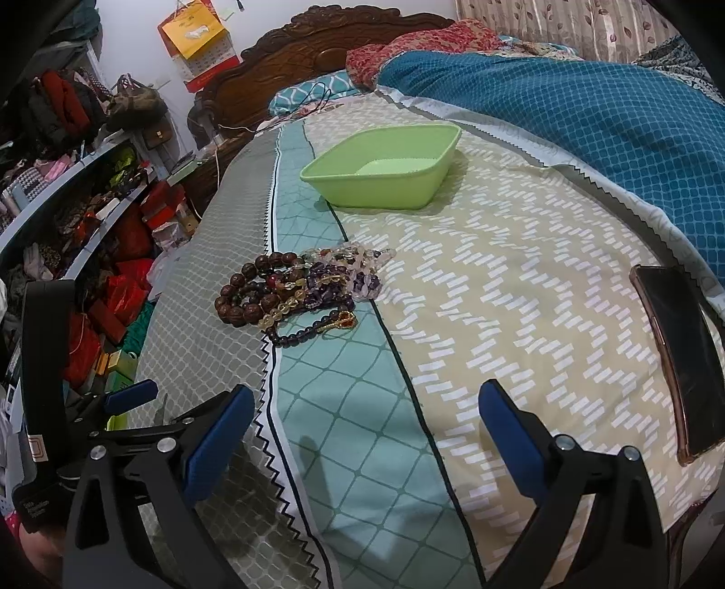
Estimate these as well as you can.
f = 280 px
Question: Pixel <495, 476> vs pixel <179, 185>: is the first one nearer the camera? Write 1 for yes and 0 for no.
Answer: 1

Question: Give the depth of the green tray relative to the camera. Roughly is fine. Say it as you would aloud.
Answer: Twenty-four centimetres

